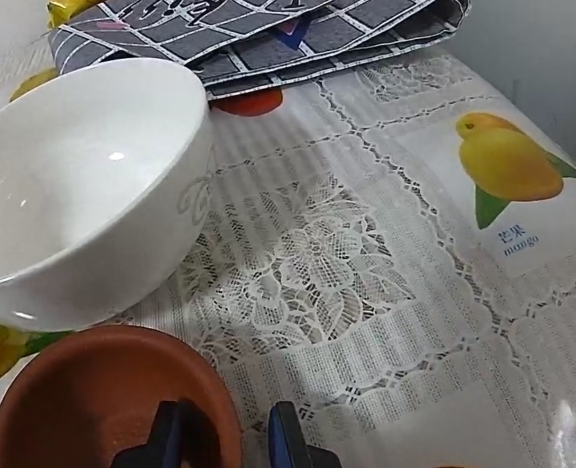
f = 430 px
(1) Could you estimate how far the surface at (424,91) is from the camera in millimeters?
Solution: approx. 229 mm
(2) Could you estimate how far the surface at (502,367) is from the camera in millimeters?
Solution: approx. 117 mm
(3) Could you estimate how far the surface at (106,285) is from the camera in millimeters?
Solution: approx. 112 mm
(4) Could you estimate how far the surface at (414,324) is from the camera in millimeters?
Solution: approx. 131 mm
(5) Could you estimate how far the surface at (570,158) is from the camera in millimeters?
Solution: approx. 189 mm
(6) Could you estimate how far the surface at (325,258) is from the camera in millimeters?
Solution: approx. 154 mm
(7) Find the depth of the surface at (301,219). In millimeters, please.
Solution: approx. 170 mm
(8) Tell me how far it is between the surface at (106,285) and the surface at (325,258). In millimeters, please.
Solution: approx. 77 mm
